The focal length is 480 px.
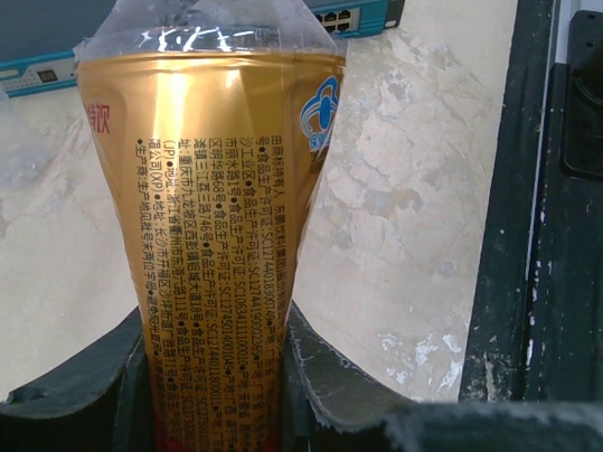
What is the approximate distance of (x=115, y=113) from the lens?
3.22 inches

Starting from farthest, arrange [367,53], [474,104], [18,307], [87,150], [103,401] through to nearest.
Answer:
[367,53] > [474,104] > [87,150] > [18,307] > [103,401]

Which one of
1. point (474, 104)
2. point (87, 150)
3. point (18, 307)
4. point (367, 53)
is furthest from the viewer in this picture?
point (367, 53)

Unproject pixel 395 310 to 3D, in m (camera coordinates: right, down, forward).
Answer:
(0.069, 0.063, 0.371)

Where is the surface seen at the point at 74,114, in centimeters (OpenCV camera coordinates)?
(-22.5, -11.0, 45.4)

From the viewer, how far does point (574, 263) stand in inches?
15.26

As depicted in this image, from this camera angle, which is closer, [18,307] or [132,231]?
[132,231]

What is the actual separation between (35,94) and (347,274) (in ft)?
1.19

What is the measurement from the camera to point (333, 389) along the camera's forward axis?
7.9cm

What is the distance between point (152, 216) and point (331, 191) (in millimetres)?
340

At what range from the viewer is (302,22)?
3.52 inches

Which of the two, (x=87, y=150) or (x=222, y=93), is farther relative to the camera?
(x=87, y=150)

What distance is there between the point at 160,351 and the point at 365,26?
47.1cm

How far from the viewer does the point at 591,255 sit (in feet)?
1.28

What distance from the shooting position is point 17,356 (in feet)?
1.13

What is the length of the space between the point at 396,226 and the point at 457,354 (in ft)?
0.35

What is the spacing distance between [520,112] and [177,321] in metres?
0.45

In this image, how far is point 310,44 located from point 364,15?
1.431ft

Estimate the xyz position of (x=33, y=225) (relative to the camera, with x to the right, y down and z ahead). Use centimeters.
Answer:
(-23.4, 0.0, 39.6)

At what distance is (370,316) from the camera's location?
1.208 feet

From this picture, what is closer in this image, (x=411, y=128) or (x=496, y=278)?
(x=496, y=278)

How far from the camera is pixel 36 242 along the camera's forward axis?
1.274 ft

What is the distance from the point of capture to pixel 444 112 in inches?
18.16
